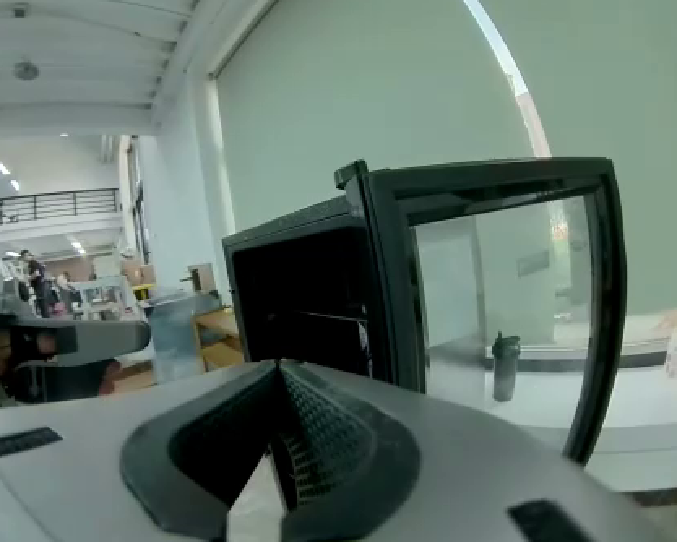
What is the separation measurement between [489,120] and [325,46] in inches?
35.02

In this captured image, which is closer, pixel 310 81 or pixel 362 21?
pixel 362 21

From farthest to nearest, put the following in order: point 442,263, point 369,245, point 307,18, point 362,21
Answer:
point 307,18 → point 362,21 → point 442,263 → point 369,245

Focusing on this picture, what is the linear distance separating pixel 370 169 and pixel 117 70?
8.372ft

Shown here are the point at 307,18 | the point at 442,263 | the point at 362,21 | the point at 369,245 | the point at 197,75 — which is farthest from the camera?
the point at 197,75

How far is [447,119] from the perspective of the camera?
0.80m

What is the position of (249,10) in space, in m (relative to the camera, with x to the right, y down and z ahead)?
(-0.501, -1.750, 1.032)

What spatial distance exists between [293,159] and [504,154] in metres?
1.01

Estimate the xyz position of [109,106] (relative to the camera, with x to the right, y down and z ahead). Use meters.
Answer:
(-2.456, -1.792, 1.573)

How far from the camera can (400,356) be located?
7.23 inches

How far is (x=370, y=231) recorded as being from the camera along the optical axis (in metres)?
0.18

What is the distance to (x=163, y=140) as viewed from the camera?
197.3 cm

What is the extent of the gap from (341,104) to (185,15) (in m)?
1.66

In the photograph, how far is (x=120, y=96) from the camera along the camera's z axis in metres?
1.54

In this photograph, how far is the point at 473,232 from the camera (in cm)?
23.4

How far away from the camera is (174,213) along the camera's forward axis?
2.03 meters

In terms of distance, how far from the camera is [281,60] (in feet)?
3.74

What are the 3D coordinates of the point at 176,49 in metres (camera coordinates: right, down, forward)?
(-1.336, -1.947, 1.313)

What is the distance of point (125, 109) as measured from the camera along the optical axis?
1724 mm

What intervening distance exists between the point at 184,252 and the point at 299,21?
2.10m

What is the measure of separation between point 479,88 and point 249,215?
1.48 m

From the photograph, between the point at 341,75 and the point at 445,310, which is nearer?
the point at 445,310
